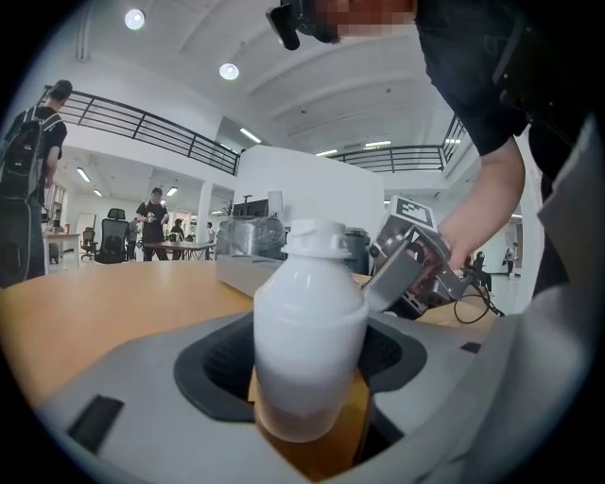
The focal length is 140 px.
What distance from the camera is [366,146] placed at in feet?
26.419

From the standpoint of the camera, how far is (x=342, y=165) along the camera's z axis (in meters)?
3.521

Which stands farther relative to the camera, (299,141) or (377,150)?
(299,141)

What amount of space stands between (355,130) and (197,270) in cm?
1016.2

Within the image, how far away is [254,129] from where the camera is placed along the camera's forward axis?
6.388m

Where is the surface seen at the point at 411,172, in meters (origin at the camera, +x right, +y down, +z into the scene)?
(4.099, -2.496, 4.304)

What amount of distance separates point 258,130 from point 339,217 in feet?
23.366

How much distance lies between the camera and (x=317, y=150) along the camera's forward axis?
9.660 meters

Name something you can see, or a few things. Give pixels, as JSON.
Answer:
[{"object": "white spray bottle", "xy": [307, 331]}]

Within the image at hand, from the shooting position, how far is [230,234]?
1.829 metres

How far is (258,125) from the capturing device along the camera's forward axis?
6476 millimetres

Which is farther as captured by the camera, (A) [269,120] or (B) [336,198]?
(A) [269,120]

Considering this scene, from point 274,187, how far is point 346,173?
7.942 ft

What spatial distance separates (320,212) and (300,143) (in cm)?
808.8

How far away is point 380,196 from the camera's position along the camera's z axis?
3.067m

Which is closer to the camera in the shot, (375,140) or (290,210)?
(290,210)

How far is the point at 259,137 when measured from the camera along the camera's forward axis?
686.4 centimetres

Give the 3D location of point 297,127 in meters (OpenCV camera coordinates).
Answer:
(-0.347, -7.043, 7.617)
